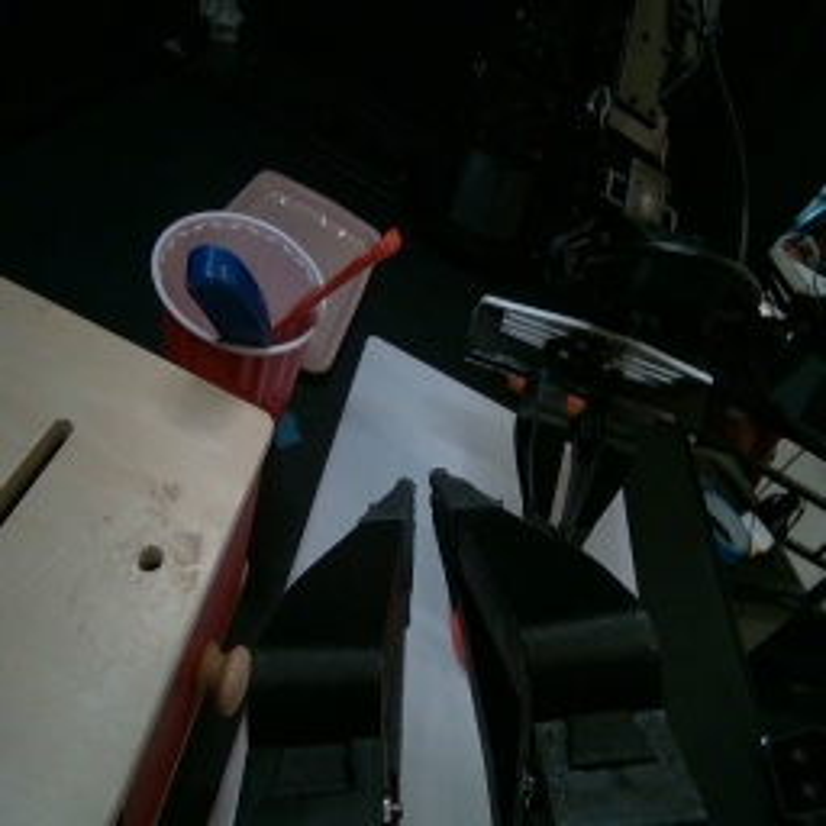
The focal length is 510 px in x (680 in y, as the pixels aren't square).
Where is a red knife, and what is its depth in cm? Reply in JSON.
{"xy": [356, 269], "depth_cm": 24.6}
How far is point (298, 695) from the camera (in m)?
0.070
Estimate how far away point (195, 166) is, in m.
0.517
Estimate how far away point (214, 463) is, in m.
0.212
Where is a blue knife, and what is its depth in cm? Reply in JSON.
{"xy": [230, 288], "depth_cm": 21.4}
